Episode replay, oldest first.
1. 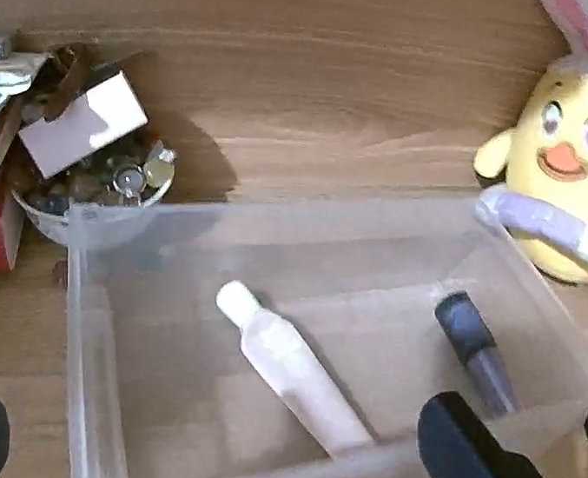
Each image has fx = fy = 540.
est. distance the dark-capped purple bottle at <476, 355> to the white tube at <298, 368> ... 11 centimetres.
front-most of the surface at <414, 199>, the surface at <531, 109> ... The surface at <414, 199>.
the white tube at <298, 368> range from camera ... 29 centimetres.
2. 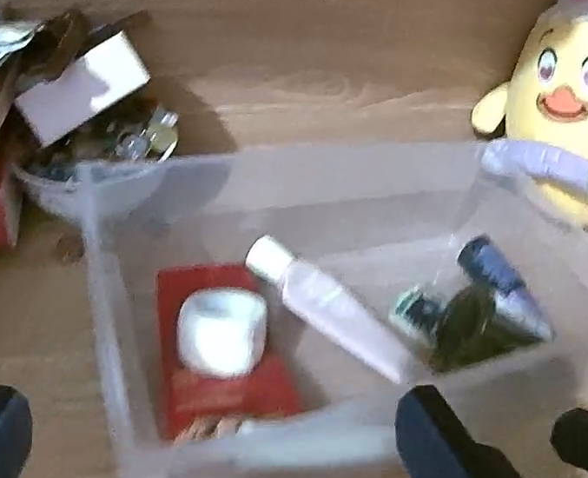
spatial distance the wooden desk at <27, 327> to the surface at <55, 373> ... 4 centimetres.
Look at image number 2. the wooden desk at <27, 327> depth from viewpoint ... 26 centimetres.
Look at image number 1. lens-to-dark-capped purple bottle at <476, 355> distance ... 31 centimetres.
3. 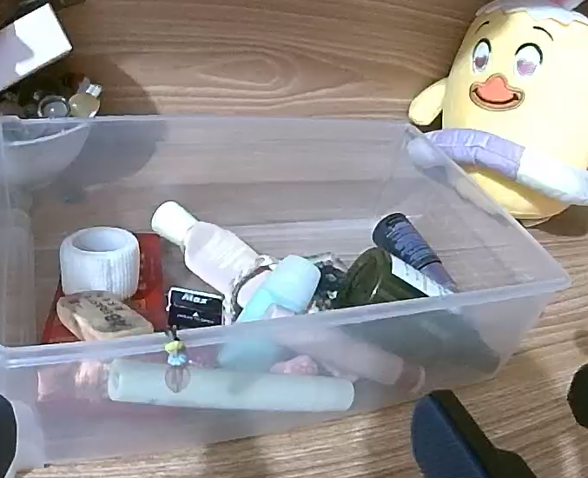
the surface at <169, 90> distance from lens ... 40 centimetres.
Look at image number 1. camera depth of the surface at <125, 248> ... 28 centimetres.
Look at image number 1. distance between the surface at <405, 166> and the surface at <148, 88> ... 23 centimetres.
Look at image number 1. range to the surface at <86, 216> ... 26 centimetres.
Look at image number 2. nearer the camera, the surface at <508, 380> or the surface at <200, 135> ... The surface at <508, 380>.
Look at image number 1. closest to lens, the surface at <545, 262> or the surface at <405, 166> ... The surface at <545, 262>.
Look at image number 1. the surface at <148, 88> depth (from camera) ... 36 centimetres.
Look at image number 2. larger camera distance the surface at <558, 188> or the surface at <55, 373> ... The surface at <558, 188>.
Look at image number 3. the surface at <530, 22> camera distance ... 36 centimetres.
